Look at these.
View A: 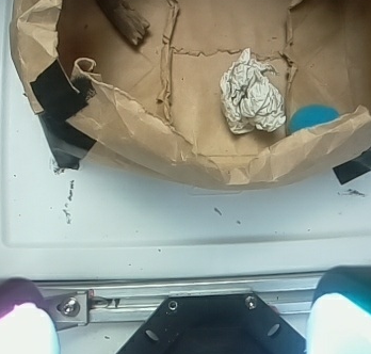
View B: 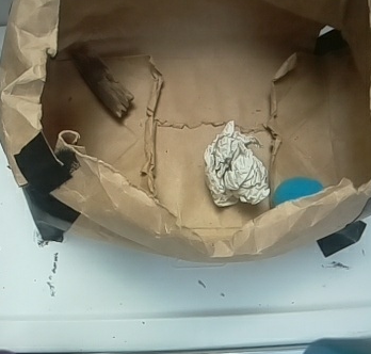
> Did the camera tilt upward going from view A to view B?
yes
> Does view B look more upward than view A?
yes
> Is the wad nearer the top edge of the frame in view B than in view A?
no
